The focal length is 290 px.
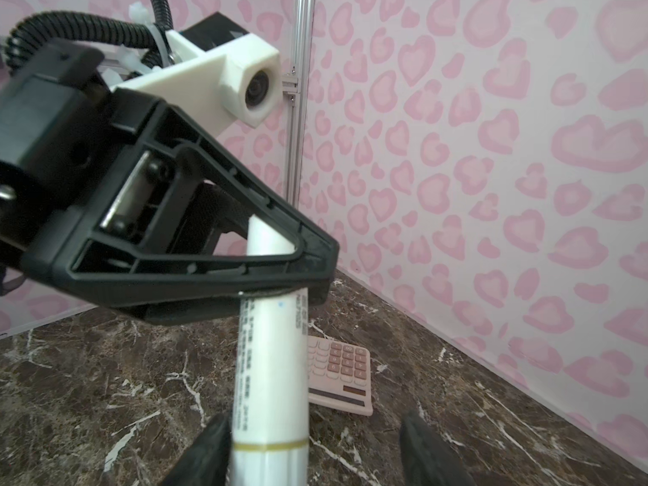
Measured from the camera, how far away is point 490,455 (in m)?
0.40

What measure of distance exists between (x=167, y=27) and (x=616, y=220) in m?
0.55

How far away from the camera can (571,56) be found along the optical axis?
1.326 feet

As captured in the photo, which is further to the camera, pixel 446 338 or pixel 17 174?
pixel 446 338

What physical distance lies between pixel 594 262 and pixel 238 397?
540mm

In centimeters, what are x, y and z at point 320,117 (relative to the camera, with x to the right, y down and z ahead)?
(-0.9, -30.1, 73.4)

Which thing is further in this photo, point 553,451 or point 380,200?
point 380,200

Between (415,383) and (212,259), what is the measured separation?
483 mm

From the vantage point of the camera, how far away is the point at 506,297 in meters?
0.52

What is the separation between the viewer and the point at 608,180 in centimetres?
40.3

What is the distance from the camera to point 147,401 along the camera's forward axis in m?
0.39

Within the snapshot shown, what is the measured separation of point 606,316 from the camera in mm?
432

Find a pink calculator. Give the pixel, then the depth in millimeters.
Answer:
[342, 376], 442 millimeters

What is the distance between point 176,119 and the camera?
0.10m

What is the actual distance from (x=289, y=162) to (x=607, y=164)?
25.19 inches

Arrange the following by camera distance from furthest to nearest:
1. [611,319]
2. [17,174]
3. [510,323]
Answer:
[510,323], [611,319], [17,174]

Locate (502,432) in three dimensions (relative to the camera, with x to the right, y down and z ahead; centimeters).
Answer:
(25.9, 25.9, 42.7)

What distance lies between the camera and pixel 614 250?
1.352 feet
